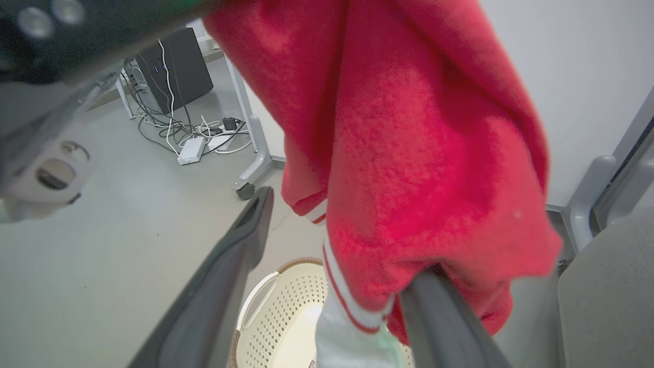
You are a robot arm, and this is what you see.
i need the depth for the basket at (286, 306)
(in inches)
The camera is 20.1 in from the basket at (286, 306).
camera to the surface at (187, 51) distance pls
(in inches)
Roughly 72.0 in from the viewpoint.
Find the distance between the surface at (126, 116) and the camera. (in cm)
The surface at (126, 116) sits about 177.3 cm away.
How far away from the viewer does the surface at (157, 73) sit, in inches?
It's 61.2 in away.
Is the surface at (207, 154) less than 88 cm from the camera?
No
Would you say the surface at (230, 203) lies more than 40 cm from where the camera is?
Yes
